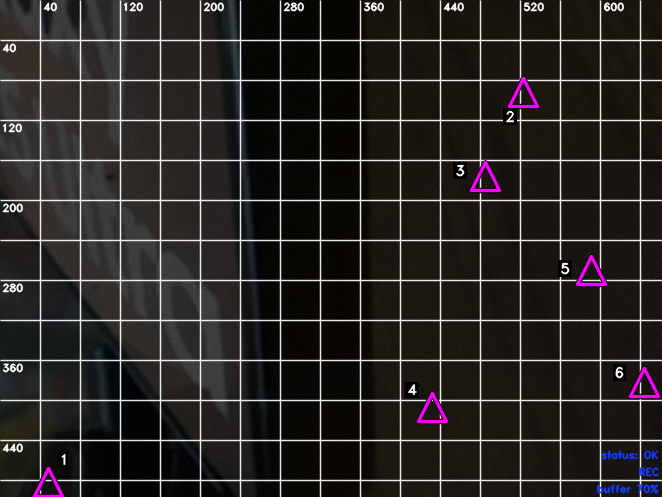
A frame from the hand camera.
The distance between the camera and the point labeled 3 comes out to 0.413 metres.
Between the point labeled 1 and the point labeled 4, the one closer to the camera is the point labeled 1.
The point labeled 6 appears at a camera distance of 0.326 metres.
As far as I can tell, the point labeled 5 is 0.354 metres from the camera.
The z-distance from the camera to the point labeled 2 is 0.402 metres.
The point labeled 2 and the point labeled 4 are 0.125 metres apart.
